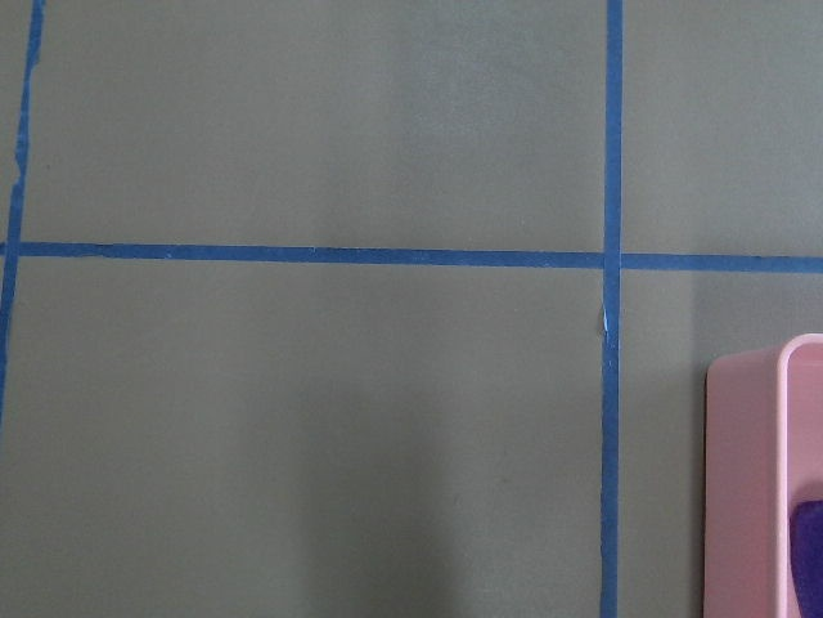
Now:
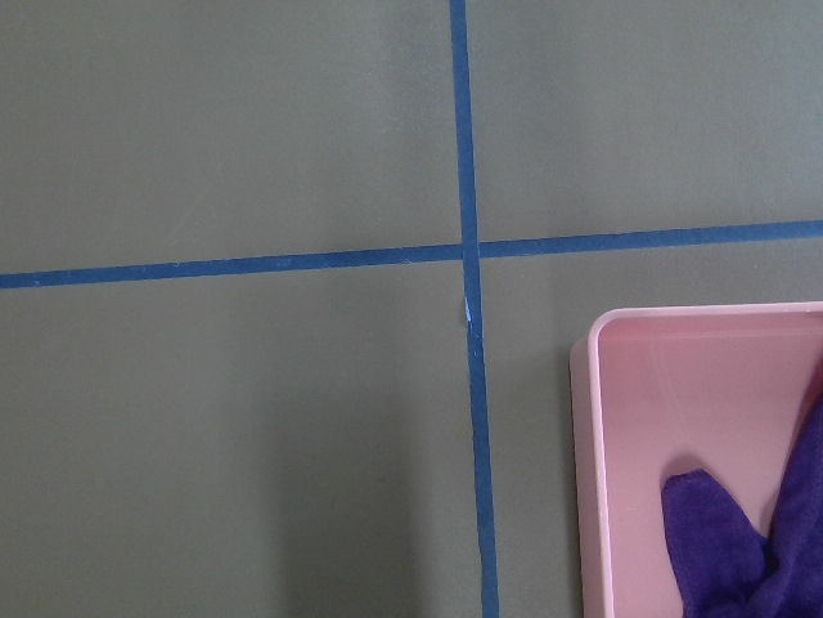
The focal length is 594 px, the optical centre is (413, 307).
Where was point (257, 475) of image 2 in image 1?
[383, 465]
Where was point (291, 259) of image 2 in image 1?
[430, 254]
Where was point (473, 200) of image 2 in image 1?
[619, 210]
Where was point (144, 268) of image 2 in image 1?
[281, 250]
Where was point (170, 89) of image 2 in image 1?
[319, 74]
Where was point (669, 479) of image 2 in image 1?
[802, 504]
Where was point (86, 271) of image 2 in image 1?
[223, 248]
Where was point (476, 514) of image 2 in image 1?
[601, 521]
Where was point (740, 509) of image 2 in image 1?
out of view
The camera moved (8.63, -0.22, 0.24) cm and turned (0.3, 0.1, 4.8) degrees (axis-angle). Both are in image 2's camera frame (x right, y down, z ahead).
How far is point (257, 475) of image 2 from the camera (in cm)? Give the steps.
Same point in image 1: (383, 465)
Lens distortion: small
With the camera's turn undone = (383, 465) rotated by (-0.3, -0.1, -4.8) degrees = (395, 470)
Parallax in x = 395 - 257 = 138 px
Pixels from centre = 395 - 413 = -18 px
Depth = (focal length * move right - pixels from centre * move ahead) / parallax = (594 * 8.63 - (-18) * 0.24) / 138 = (5126.22 - (-4.32)) / 138 = 5130.54 / 138 = 37.2 cm
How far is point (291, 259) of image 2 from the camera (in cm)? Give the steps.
Same point in image 1: (430, 254)
Lens distortion: small
With the camera's turn undone = (430, 254) rotated by (-0.3, -0.1, -4.8) degrees = (425, 256)
Parallax in x = 425 - 291 = 134 px
Pixels from centre = 425 - 413 = 12 px
Depth = (focal length * move right - pixels from centre * move ahead) / parallax = (594 * 8.63 - 12 * 0.24) / 134 = (5126.22 - 2.88) / 134 = 5123.34 / 134 = 38.2 cm
